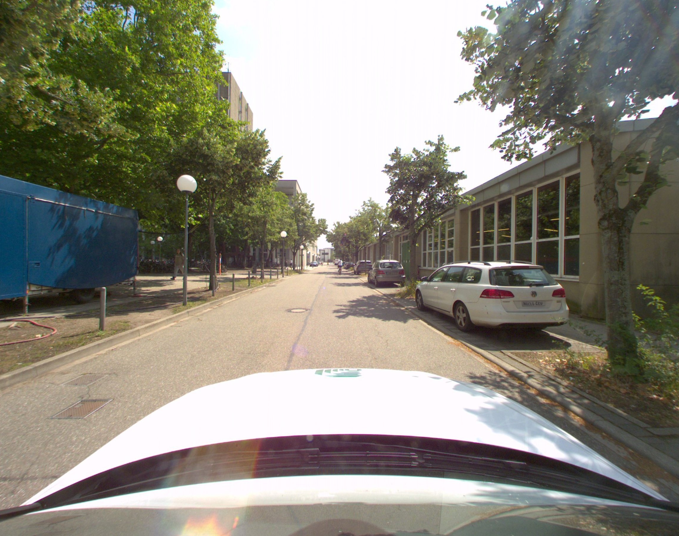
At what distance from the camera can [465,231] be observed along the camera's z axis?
1472 centimetres

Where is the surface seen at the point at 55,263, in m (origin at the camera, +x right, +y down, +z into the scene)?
(-7.05, -0.11, 7.01)

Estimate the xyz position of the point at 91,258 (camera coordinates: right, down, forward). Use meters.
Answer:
(-7.12, -0.26, 8.13)

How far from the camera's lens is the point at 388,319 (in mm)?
7366

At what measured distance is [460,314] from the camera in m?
6.26

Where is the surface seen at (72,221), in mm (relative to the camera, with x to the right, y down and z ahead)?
(-7046, -1220, 7441)

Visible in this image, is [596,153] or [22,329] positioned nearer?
[596,153]

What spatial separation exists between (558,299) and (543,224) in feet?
102

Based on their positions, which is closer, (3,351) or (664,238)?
(3,351)

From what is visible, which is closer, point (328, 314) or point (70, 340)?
point (70, 340)

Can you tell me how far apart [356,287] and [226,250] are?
43.5 meters

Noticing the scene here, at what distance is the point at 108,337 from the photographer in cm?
515

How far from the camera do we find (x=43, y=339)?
481 centimetres

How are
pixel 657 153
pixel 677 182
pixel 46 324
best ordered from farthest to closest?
pixel 677 182, pixel 46 324, pixel 657 153

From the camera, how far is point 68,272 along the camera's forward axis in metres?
7.37

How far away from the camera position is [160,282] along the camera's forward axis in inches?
611

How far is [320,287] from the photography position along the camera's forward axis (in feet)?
53.1

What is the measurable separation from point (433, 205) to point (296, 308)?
7326mm

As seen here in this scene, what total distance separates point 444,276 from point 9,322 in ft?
30.8

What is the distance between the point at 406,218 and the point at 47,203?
41.9ft

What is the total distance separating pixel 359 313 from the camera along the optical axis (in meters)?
8.32

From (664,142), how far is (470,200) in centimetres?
877

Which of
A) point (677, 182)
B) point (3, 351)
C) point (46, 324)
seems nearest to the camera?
point (3, 351)
